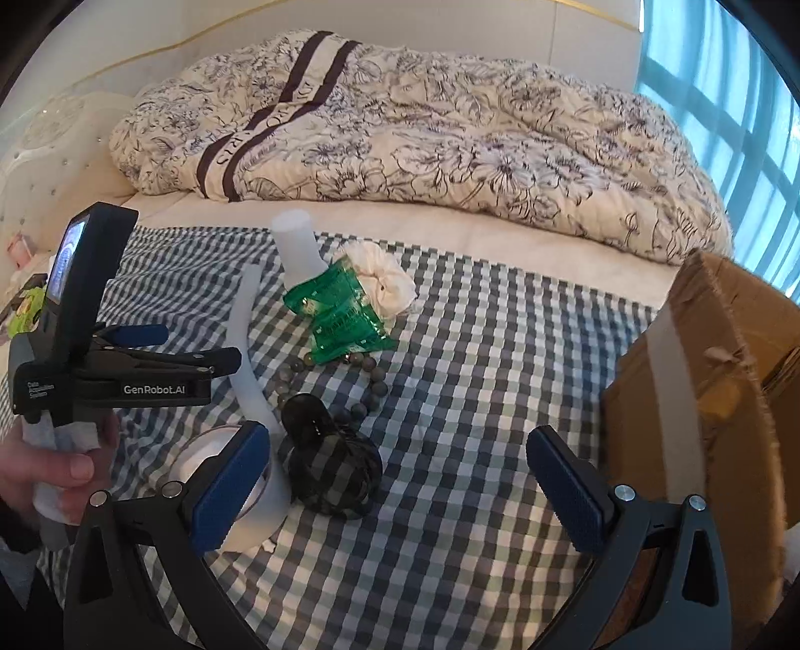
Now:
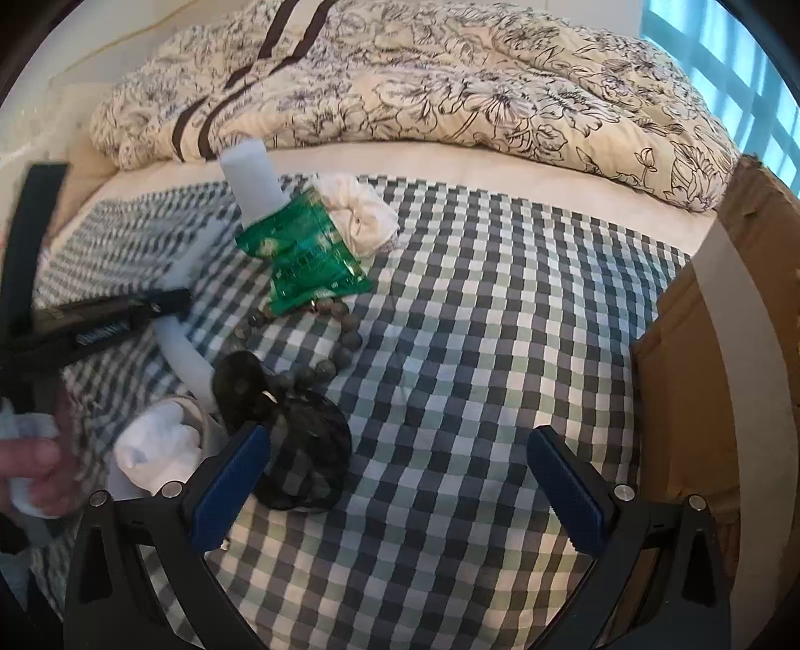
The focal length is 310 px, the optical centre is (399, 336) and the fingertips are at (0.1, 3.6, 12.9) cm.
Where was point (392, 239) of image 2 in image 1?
[411, 306]
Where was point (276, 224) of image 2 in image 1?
[316, 287]
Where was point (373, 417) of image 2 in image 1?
[397, 448]
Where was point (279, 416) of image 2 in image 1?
[321, 444]
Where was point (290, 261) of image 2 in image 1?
[330, 321]
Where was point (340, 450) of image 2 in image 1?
[371, 471]
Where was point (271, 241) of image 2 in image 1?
[314, 302]
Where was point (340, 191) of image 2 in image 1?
[368, 260]
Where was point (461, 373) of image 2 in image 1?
[464, 416]
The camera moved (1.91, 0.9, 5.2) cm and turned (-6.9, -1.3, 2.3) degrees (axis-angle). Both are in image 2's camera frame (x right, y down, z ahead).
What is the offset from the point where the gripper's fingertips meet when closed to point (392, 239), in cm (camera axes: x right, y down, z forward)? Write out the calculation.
In image 1: (411, 306)
Lens distortion: too large to triangulate
Depth by eye: about 20.9 cm
Right of the camera: about -0.5 cm
Down from the camera: about -6.7 cm
Offset = (right, down, depth) - fingertips = (-0.5, -6.7, 20.9) - (0.1, 3.6, 12.9) = (-0.6, -10.3, 8.0) cm
Would the fingertips close on that exact spot? no
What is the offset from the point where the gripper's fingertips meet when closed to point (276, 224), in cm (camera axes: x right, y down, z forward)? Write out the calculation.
In image 1: (316, 287)
Lens distortion: too large to triangulate
Depth by eye: about 18.7 cm
Right of the camera: about -8.3 cm
Down from the camera: about -7.5 cm
Offset = (right, down, depth) - fingertips = (-8.3, -7.5, 18.7) - (0.1, 3.6, 12.9) = (-8.4, -11.1, 5.8) cm
Would the fingertips close on that exact spot? no
